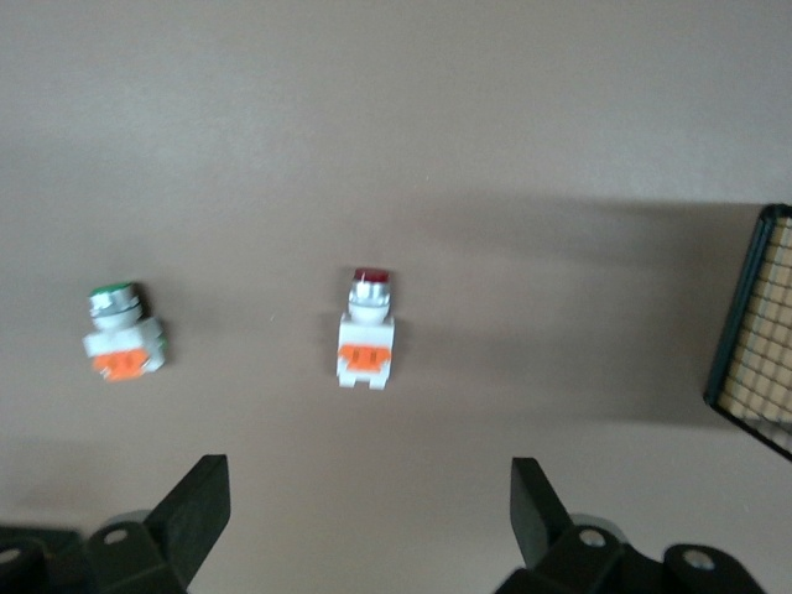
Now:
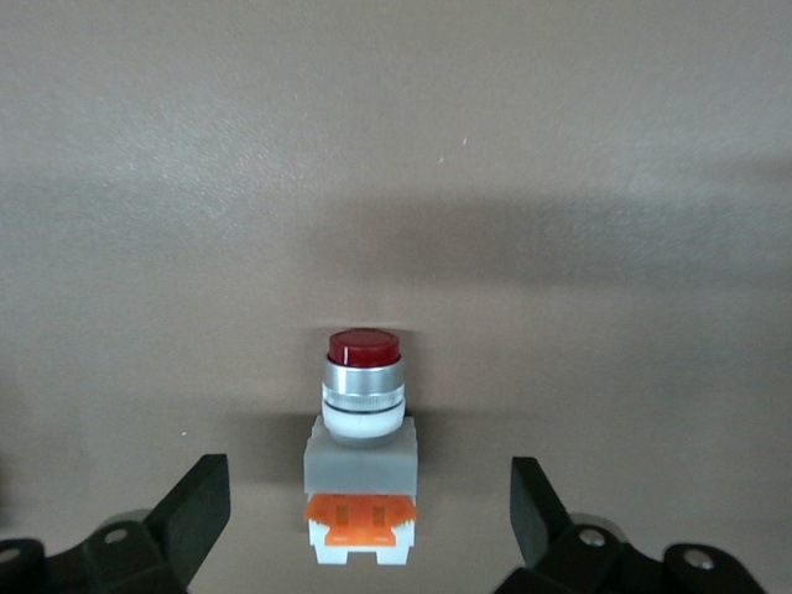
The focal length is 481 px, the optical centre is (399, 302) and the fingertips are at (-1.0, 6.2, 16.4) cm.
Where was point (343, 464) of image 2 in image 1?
[358, 331]
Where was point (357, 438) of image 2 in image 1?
[364, 319]
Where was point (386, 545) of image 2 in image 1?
[375, 374]
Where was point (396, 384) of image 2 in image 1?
[386, 294]
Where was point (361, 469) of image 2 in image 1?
[366, 334]
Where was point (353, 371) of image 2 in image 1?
[365, 286]
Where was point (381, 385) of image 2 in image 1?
[379, 294]
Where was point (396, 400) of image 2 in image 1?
[385, 302]
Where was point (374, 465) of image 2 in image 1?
[373, 332]
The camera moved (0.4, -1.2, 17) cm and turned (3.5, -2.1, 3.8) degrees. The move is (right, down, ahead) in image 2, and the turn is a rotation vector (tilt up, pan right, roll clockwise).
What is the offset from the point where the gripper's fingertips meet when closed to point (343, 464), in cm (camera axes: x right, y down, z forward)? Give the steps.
Match in image 1: (358, 331)
Lens distortion: small
Without the rotation = (358, 331) rotated by (-3.5, 2.1, -3.8) degrees = (379, 363)
Parallax in y = 363 - 464 = -101 px
Pixels from centre = 363 - 302 = 61 px
Depth = (focal length * move down - pixels from centre * move ahead) / parallax = (481 * (-1.2) - 61 * 17) / (-101) = (-577.2 - 1037) / (-101) = -1614.2 / (-101) = 16.0 cm
Right of the camera = (x - centre x) * depth / focal length = (343 - 399) * 16.0 / 481 = -1.9 cm
Down from the camera = (y - centre y) * depth / focal length = (464 - 302) * 16.0 / 481 = 5.4 cm
From the fingertips = (right, down, depth) - fingertips = (-1.9, 5.4, 16.0) - (-1.0, 6.2, 16.4) = (-0.9, -0.8, -0.4) cm
Between the fingers? yes
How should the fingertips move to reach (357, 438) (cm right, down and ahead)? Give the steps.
Match in image 1: (364, 319)
Lens distortion: small
Without the rotation = (364, 319) rotated by (-3.5, 2.1, -3.8) degrees = (384, 350)
Parallax in y = 350 - 438 = -88 px
Pixels from centre = 350 - 302 = 48 px
Depth = (focal length * move down - pixels from centre * move ahead) / parallax = (481 * (-1.2) - 48 * 17) / (-88) = (-577.2 - 816) / (-88) = -1393.2 / (-88) = 15.8 cm
Right of the camera = (x - centre x) * depth / focal length = (357 - 399) * 15.8 / 481 = -1.4 cm
Down from the camera = (y - centre y) * depth / focal length = (438 - 302) * 15.8 / 481 = 4.5 cm
From the fingertips = (right, down, depth) - fingertips = (-1.4, 4.5, 15.8) - (-1.0, 6.2, 16.4) = (-0.4, -1.7, -0.6) cm
Between the fingers? maybe
